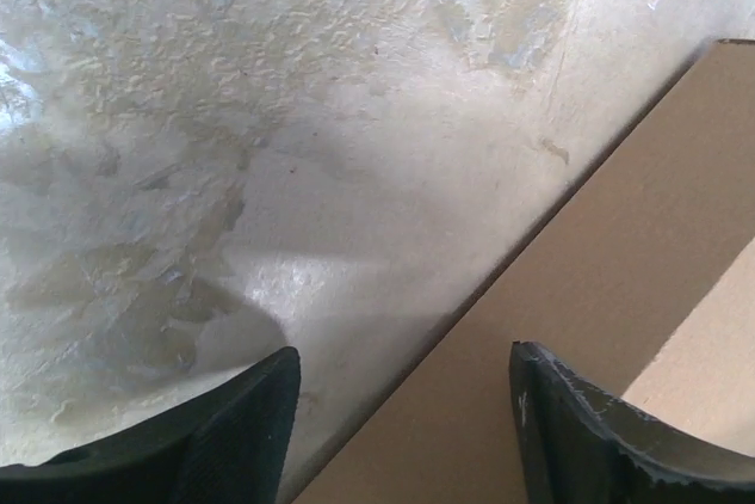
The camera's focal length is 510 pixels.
Checking alignment with the box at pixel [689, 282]: does the arm go left or right? Right.
How far does the arm still need to advance before the fingertips are even with the box (centimeters)? A rough figure will do. Write numbers in words. Two centimetres.
